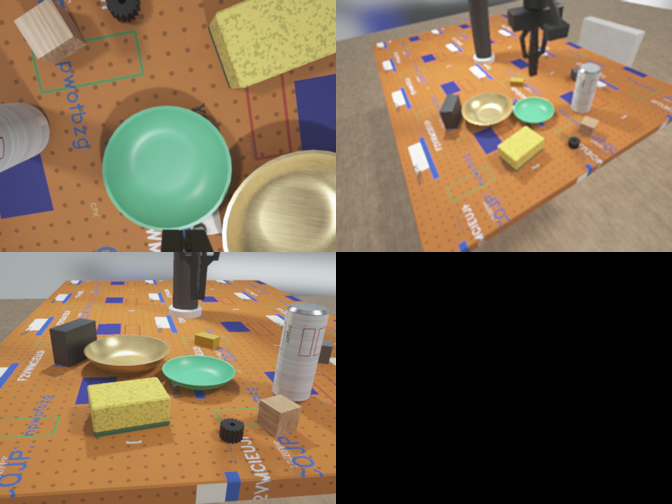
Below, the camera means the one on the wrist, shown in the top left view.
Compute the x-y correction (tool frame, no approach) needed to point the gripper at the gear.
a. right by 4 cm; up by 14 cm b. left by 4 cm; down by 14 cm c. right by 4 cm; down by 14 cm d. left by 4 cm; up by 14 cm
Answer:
d.
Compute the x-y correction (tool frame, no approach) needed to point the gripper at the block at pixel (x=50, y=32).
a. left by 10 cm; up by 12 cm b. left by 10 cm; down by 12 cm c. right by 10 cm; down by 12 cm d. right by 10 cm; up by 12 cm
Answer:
a.
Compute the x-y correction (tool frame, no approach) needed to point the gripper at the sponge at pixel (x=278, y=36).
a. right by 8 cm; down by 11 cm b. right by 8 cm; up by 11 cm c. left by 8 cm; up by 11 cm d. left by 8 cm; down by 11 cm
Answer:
b.
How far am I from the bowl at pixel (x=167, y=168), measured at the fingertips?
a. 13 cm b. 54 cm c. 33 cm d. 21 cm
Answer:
a.
